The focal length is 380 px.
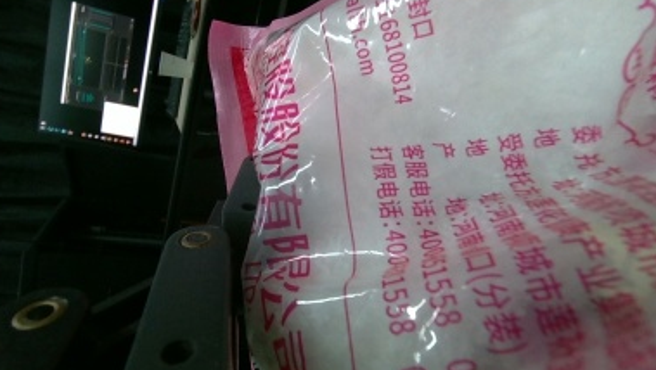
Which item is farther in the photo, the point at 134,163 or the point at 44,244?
the point at 134,163

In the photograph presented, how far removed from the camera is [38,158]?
1.51 metres

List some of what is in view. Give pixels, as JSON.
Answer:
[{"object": "bag", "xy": [483, 182]}]

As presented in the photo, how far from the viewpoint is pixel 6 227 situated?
1.52m

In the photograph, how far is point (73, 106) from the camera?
130.8 centimetres

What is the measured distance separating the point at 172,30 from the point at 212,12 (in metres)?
0.44

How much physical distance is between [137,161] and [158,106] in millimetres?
274

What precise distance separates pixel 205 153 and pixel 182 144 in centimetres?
72.4

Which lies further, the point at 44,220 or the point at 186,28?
the point at 44,220

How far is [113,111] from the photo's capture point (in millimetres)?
1349

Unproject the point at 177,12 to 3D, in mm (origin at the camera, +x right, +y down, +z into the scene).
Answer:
(-554, -633, 1347)

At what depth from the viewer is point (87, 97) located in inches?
51.70

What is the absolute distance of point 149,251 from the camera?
4.924 feet

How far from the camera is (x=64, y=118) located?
4.303 feet

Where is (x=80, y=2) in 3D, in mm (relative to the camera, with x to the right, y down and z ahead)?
(-851, -628, 1242)

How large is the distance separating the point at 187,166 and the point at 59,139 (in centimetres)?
59.9

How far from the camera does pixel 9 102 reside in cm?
144.7

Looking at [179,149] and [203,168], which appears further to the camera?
[203,168]
